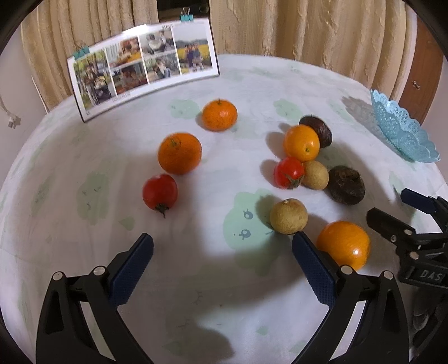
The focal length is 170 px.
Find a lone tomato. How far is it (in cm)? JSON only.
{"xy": [160, 192], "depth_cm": 11.8}
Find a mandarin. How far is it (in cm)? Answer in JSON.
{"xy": [179, 153], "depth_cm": 13.4}
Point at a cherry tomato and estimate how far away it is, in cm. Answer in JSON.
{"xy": [289, 172], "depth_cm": 12.8}
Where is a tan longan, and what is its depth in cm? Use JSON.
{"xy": [288, 216], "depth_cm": 10.7}
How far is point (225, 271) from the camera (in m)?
0.10
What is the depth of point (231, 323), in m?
0.08
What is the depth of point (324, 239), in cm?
9.4
